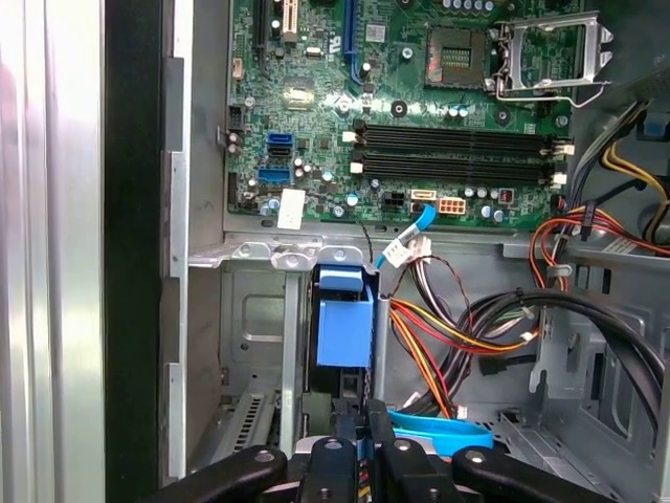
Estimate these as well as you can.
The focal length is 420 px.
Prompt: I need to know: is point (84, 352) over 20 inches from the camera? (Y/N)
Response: N

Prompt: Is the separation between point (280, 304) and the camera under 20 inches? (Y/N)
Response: Y

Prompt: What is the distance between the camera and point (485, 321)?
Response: 10.7 inches

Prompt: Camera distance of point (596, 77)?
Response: 10.7 inches

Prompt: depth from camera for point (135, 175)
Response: 5.5 inches

